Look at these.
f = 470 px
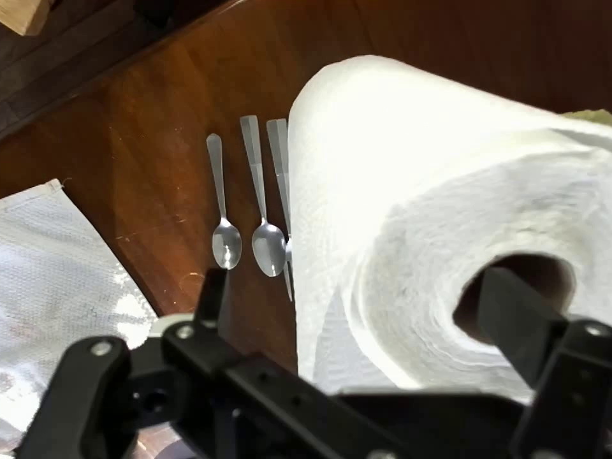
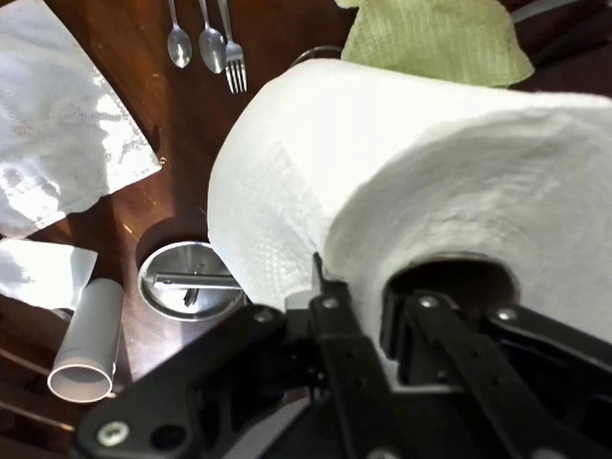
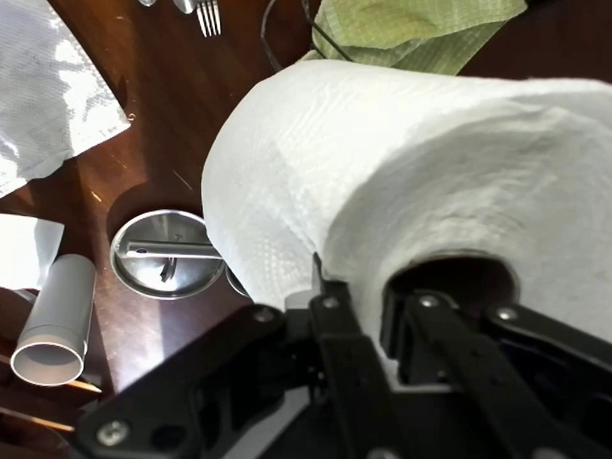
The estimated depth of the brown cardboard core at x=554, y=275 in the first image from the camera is 183 millimetres.
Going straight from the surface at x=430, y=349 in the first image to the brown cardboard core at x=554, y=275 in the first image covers 53 millimetres.
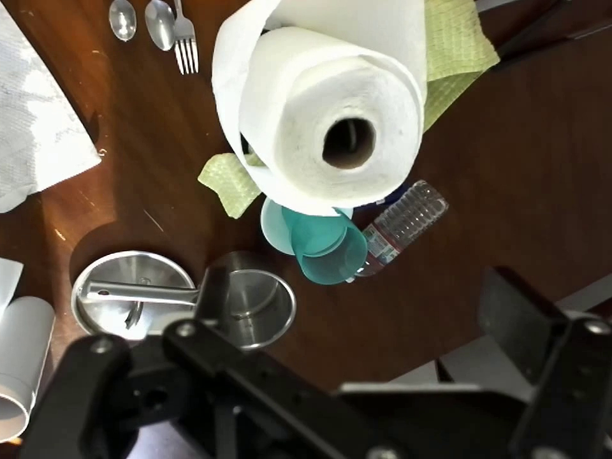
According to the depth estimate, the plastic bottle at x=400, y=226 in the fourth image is 727 millimetres from the camera.
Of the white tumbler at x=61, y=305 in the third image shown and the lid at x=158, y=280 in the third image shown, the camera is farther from the lid.
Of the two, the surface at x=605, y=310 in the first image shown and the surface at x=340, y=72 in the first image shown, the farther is the surface at x=340, y=72 in the first image shown.
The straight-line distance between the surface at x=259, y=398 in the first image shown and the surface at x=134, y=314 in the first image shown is 441 millimetres.
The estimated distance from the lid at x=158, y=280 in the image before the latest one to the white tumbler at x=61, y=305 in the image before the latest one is 171 millimetres.
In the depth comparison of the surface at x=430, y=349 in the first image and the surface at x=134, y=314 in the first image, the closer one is the surface at x=430, y=349 in the first image.
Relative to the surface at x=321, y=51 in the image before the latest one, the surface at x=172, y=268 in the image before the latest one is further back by 140 millimetres.
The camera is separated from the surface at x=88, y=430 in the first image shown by 80 millimetres.
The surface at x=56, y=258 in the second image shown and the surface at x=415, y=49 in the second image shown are 628 millimetres apart.
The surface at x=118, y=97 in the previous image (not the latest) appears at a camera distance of 605 millimetres.
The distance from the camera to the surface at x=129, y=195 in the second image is 707 millimetres.
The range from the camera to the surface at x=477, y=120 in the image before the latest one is 120 millimetres.
